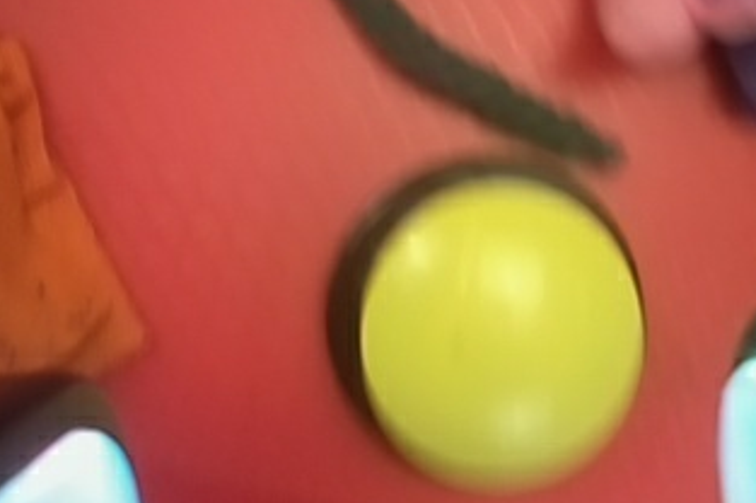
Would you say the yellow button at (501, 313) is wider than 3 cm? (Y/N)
Y
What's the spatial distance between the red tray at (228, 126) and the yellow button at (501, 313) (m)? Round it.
About 0.09 m.
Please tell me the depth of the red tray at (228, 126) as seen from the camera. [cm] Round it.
Roughly 22 cm.
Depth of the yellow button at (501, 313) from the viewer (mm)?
194 mm from the camera.
